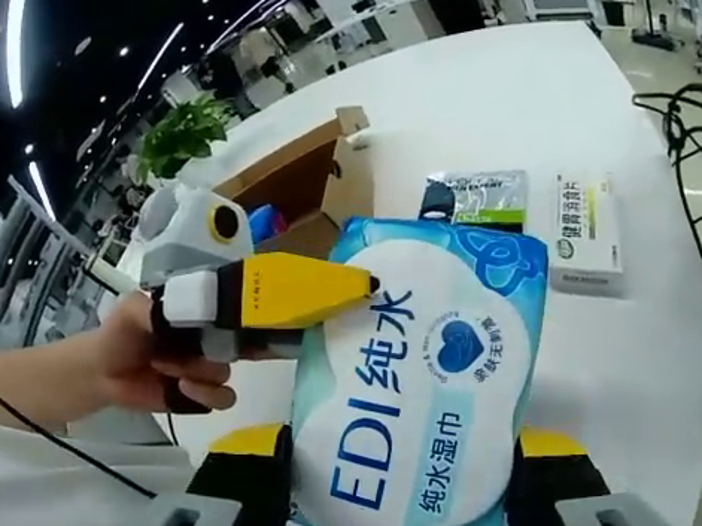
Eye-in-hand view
Judging by eye, the open cardboard shoe box located at (297, 185) is 457mm from the camera.
From the viewpoint of this photo, the small white carton located at (585, 230) is 204mm away.
Judging by eye, the dark green packet located at (476, 195) is 321mm from the camera.
The camera sees the white table located at (631, 371) at a depth of 148mm.
Weighing the spot at pixel (164, 265) against the spot at pixel (330, 391) for camera distance, the nearer is the spot at pixel (330, 391).
The spot at pixel (577, 90) lies at roughly 343mm from the camera.
The nearer to the camera, of the spot at pixel (249, 268) and the spot at pixel (526, 477), is the spot at pixel (526, 477).
Comparing how far the spot at pixel (367, 200) and the spot at pixel (444, 63) are from the camera, the nearer is the spot at pixel (367, 200).
